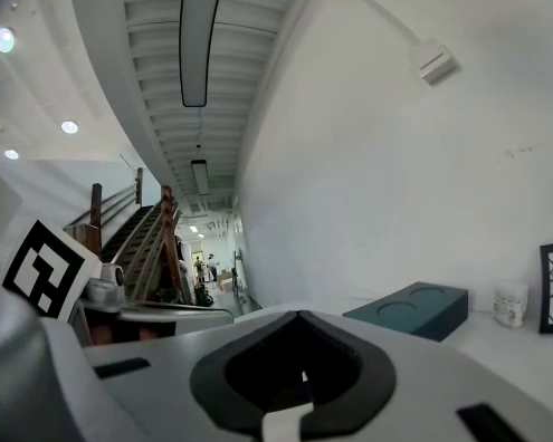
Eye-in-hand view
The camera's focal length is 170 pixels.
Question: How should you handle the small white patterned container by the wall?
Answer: Grip it gently around its sides and keep it upright, in case there is something inside.

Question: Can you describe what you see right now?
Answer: I see a white surface against a white wall with a teal block and a small white container on it, and behind it a staircase and a long room where people are standing in the distance.

Question: Who is nearer to the camera, point [159, 182] or the teal box at [441, 317]?
Answer: The teal box at [441, 317].

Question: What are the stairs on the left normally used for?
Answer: They are used for walking up or down between levels.

